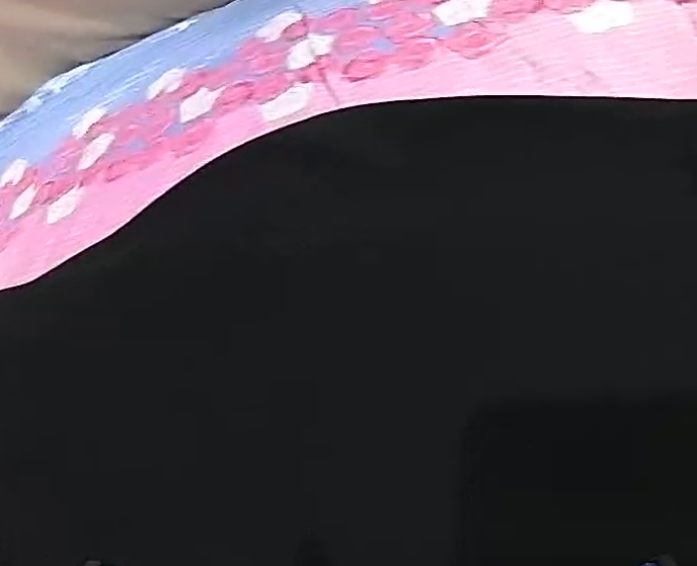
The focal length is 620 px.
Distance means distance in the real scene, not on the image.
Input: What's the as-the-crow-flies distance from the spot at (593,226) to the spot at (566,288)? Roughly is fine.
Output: 3cm
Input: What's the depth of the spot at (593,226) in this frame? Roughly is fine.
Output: 22cm
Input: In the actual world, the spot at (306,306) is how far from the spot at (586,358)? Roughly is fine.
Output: 11cm
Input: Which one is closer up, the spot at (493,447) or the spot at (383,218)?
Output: The spot at (493,447)
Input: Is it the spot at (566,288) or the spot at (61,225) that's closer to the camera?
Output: The spot at (566,288)
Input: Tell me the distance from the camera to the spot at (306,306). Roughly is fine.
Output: 26cm
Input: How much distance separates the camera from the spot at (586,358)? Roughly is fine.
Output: 20cm
